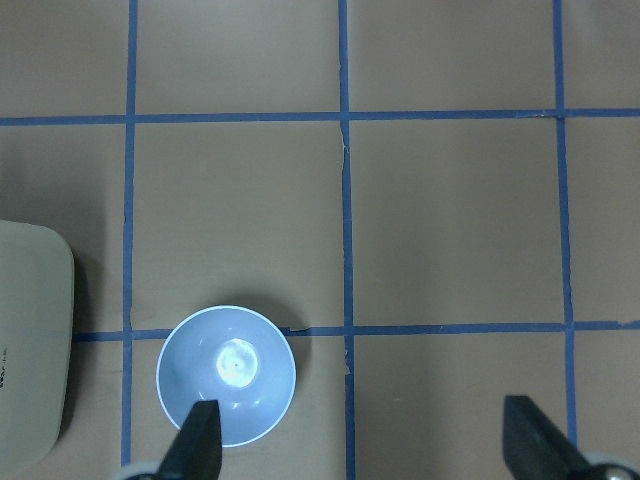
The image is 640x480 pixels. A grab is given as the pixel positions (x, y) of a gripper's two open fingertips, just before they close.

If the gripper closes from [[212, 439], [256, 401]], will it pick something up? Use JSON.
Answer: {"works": false, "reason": "slips"}

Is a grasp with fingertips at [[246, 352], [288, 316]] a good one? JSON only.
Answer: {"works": true}

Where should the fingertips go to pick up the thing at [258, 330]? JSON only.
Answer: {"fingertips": [[248, 370], [290, 306]]}

